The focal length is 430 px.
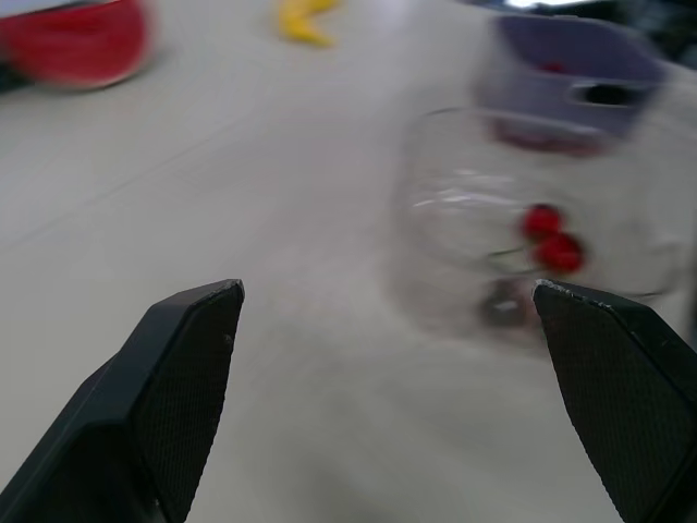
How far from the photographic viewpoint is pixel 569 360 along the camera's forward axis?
8.5cm

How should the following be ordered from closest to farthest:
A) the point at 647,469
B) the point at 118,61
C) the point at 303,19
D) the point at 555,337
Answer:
the point at 647,469 → the point at 555,337 → the point at 118,61 → the point at 303,19

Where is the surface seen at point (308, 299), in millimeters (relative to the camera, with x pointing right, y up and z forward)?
(-26, -24, 264)

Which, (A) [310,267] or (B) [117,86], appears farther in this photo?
(B) [117,86]

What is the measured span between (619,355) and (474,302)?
20.7cm

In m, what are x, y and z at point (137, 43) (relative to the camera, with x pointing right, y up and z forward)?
(-0.211, 0.215, 0.421)

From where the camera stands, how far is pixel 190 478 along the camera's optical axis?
7.0 cm

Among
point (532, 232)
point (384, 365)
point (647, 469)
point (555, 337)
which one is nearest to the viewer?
point (647, 469)

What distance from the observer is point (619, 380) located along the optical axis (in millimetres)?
70

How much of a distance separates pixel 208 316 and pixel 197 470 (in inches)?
1.03

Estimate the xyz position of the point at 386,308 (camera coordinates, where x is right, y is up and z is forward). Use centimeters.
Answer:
(2.2, -3.0, 26.5)

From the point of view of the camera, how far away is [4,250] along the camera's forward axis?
10.71 inches

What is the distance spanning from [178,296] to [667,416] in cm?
8.4

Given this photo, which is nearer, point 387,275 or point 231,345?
point 231,345

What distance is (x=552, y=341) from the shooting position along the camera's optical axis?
9.2 cm

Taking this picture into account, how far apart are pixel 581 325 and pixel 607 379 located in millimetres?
11

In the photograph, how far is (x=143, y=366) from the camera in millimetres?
61

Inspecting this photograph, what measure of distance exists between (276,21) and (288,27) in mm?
33

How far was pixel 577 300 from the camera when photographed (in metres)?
0.08

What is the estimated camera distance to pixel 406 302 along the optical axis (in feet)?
0.88

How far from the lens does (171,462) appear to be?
0.210 ft

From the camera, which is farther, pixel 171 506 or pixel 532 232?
pixel 532 232

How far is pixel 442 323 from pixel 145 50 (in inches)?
15.68
